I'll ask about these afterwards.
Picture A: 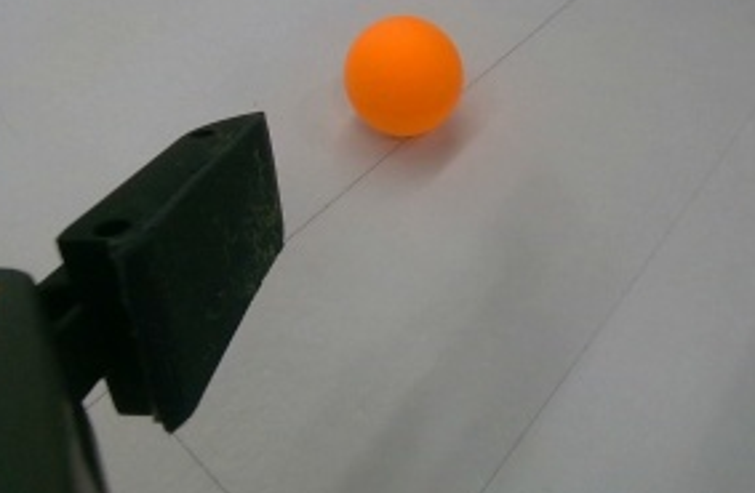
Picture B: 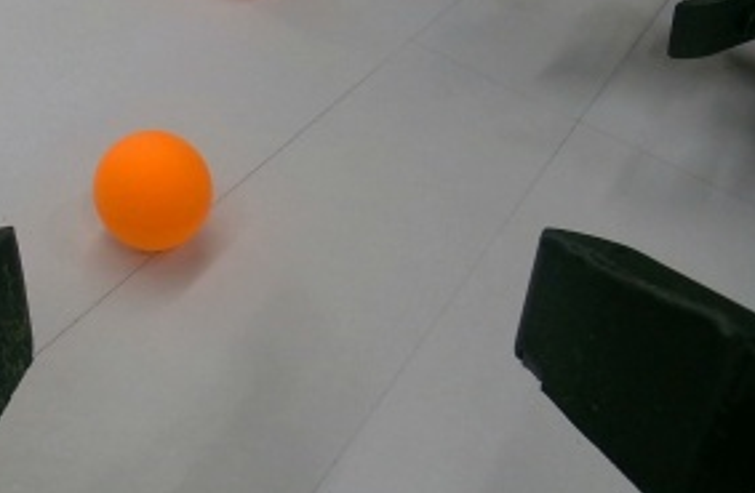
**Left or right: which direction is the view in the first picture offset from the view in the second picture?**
left

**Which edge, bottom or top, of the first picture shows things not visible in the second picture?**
bottom

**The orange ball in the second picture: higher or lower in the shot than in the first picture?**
lower

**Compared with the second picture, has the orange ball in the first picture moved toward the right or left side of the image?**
right

